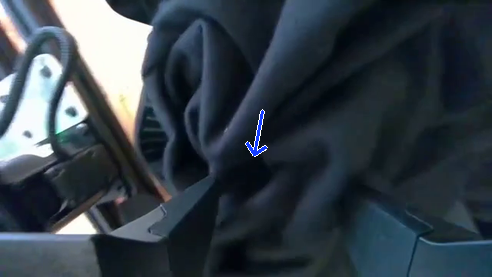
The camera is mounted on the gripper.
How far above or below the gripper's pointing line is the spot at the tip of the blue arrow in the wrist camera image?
0.7 inches up
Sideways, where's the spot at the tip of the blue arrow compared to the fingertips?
0.3 inches to the left
